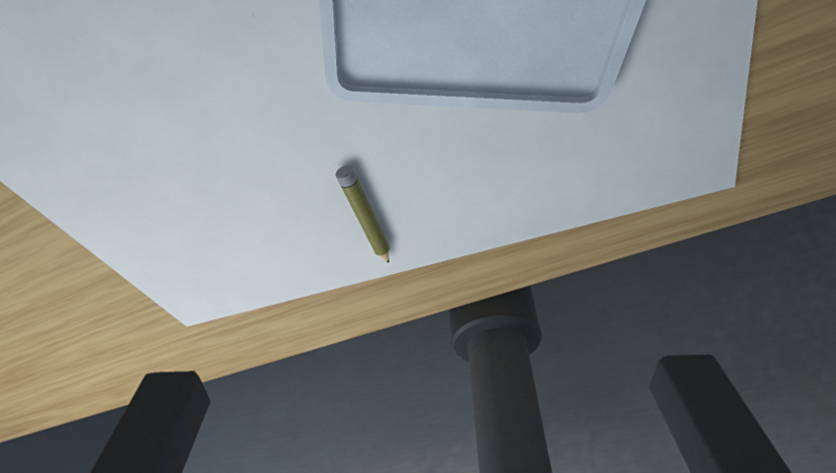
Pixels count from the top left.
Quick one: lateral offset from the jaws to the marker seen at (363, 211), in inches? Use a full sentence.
I need to move sideways to line up with the marker seen at (363, 211), and the move is 1.6 in to the left.
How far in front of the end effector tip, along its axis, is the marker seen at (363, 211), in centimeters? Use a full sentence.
The approach-axis offset between the TCP and the marker seen at (363, 211) is 23.4 cm.
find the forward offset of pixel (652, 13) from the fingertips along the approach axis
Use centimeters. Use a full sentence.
Counting only the direction the gripper points, pixel (652, 13) is ahead of the jaw tips by 22.2 cm.
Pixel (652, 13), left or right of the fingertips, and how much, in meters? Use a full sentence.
For the fingers to line up with pixel (652, 13), the hand should shift 0.131 m to the right.
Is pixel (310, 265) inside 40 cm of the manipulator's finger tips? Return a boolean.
true
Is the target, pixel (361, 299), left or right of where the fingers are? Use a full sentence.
Horizontally, pixel (361, 299) is offset from the gripper to the left.
